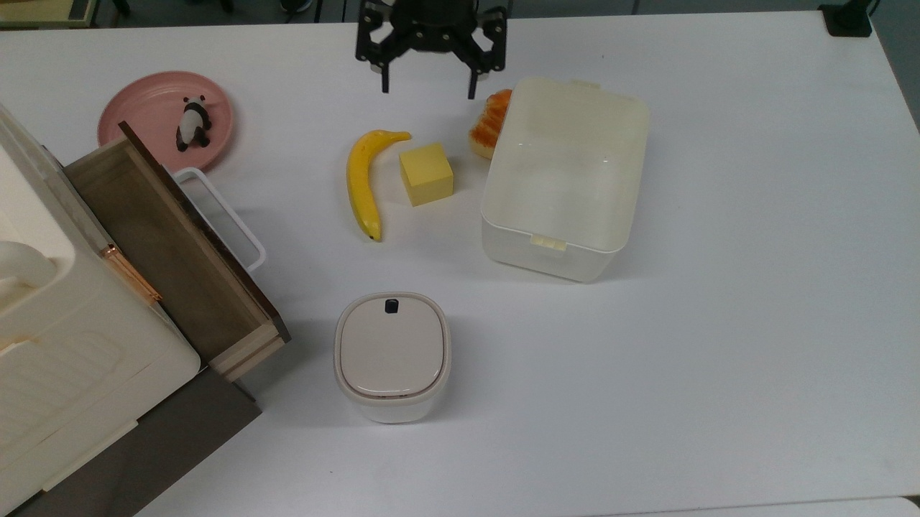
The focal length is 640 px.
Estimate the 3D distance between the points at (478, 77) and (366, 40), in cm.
12.3
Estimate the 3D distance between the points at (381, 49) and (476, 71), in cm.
9.9
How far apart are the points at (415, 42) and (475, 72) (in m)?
0.074
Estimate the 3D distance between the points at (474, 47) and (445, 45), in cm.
4.7
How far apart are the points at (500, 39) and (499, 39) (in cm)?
0.1
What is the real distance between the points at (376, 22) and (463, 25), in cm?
8.3
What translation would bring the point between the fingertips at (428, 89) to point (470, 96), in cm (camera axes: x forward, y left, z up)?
-0.7, -4.6, -1.0
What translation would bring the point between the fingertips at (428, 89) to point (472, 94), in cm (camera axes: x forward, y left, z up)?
-0.9, -4.8, -0.8
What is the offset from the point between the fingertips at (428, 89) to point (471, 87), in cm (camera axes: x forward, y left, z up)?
-1.8, -4.7, -0.2
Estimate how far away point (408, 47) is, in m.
0.626
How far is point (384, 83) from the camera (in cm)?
67.6
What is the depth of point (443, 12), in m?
0.569
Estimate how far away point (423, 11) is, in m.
0.569
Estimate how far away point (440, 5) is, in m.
0.563
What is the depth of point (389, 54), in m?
0.642
